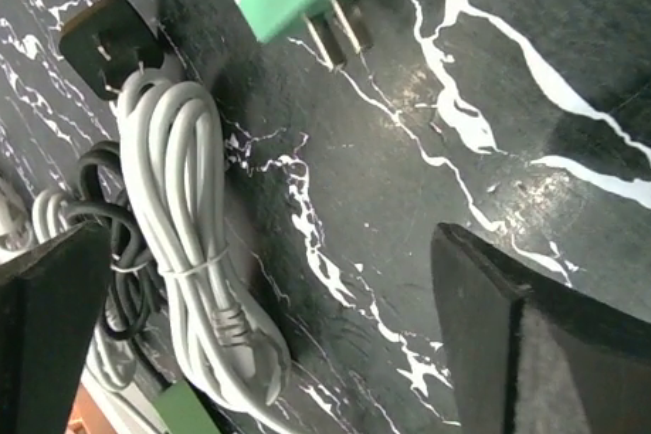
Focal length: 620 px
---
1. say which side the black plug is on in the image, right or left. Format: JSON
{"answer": "left"}
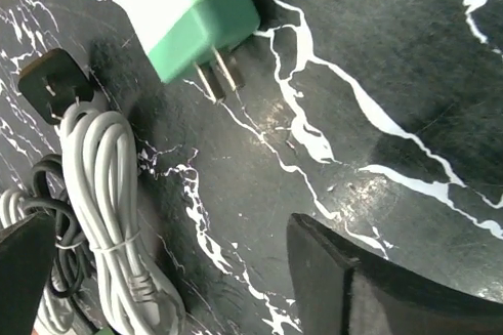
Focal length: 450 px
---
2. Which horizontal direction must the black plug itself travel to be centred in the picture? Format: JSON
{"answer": "right"}
